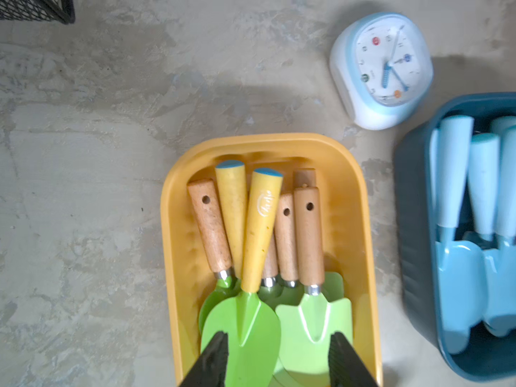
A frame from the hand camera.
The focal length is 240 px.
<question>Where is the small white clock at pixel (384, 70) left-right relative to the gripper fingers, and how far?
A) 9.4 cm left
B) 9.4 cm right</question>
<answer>B)</answer>
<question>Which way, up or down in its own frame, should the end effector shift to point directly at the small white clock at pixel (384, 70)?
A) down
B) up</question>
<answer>B)</answer>
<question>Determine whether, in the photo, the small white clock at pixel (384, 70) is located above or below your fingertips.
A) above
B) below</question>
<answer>A)</answer>
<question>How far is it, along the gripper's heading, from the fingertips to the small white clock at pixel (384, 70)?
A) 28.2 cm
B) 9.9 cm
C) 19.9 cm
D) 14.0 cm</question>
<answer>C)</answer>
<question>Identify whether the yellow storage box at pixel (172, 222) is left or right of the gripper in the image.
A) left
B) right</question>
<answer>A)</answer>
